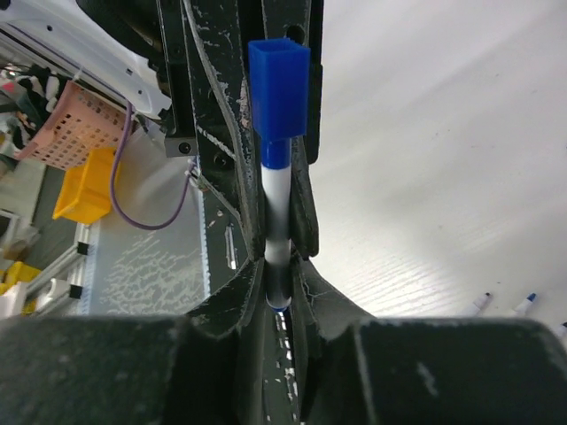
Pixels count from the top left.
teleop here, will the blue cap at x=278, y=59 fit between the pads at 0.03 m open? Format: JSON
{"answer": true}
